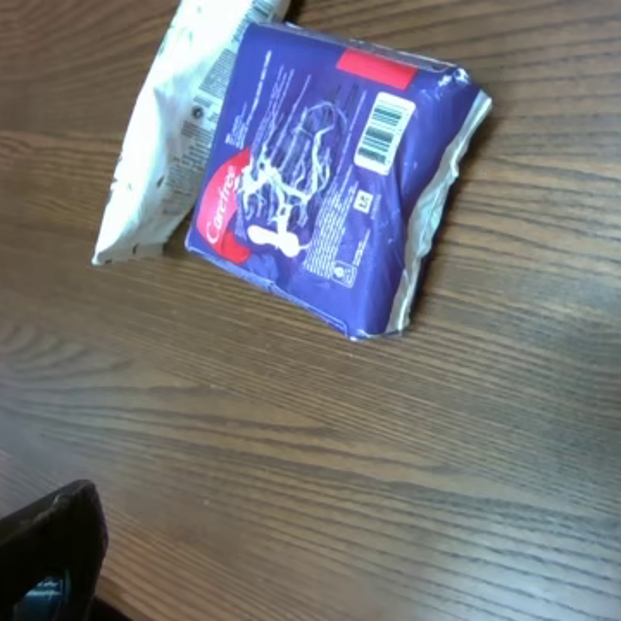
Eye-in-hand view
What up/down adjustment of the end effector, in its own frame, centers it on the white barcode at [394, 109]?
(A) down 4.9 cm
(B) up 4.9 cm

(B)

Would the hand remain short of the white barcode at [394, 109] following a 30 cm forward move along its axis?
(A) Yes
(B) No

(B)

